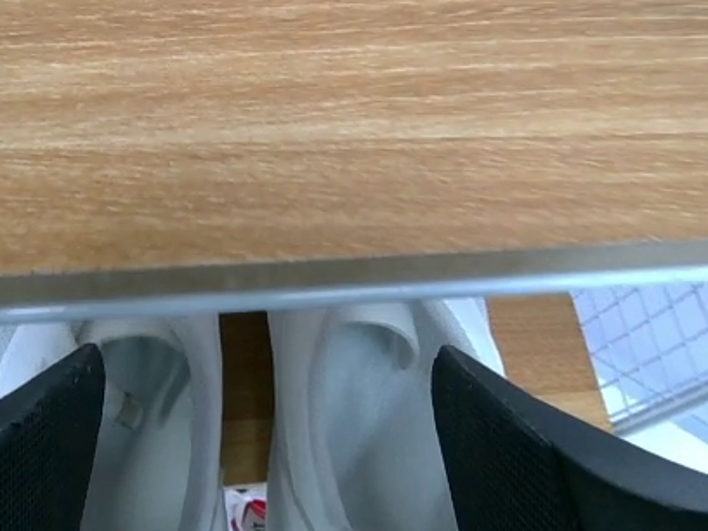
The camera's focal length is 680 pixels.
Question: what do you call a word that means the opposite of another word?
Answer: an antonym

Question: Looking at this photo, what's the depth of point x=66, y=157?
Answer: 0.088 m

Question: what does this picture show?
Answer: it shows a close view of white shoes on a wood-look shelf below another board with a metallic edge, with dark gripper fingers on either side.

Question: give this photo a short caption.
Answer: a pair of white shoes tucked beneath a wooden shelf.

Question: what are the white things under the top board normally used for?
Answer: they're shoes, so they're worn on the feet to protect them when walking.

